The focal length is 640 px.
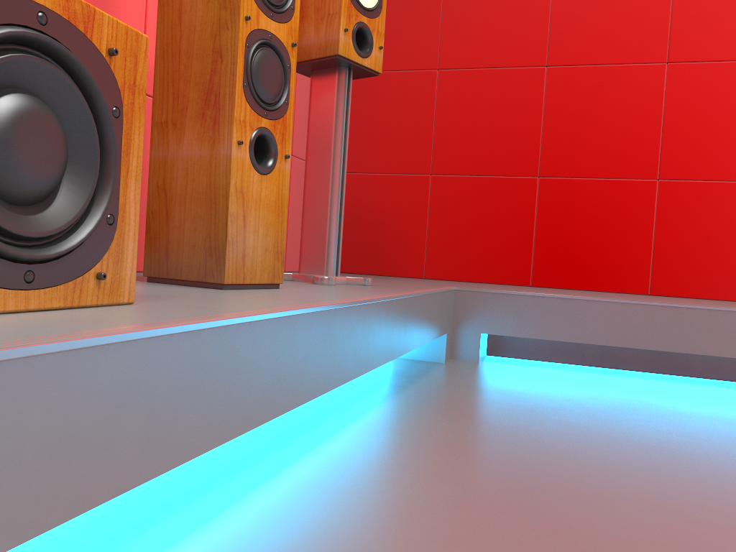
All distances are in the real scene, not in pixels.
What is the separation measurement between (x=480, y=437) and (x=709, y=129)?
211 centimetres

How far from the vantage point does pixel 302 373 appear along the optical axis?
97cm

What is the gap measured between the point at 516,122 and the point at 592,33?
50 cm

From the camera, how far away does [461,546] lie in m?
0.75

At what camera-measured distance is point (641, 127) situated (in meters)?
2.76

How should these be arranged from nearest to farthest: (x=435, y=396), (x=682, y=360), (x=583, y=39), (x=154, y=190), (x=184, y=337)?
(x=184, y=337)
(x=154, y=190)
(x=435, y=396)
(x=682, y=360)
(x=583, y=39)

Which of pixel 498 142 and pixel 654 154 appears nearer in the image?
pixel 654 154

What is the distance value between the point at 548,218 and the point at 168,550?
249 cm

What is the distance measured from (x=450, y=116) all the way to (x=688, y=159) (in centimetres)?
106

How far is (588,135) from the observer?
9.29 ft

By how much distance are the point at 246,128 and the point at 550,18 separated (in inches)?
82.3

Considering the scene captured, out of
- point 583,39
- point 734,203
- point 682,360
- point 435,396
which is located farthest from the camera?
point 583,39

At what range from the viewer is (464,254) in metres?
3.00

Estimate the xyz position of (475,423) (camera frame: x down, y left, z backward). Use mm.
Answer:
(311, -226, -1341)

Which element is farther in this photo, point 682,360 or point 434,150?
point 434,150

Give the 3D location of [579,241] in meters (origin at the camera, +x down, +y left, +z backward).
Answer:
(-0.16, -0.94, -2.85)

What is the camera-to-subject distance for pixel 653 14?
275 centimetres

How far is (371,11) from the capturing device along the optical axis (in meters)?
1.87

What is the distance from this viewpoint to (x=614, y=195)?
2.80m

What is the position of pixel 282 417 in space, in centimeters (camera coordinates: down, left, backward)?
(29, 17, -129)

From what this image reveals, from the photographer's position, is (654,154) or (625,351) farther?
(654,154)

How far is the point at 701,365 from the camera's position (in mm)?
2161

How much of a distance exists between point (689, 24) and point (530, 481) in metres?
2.47
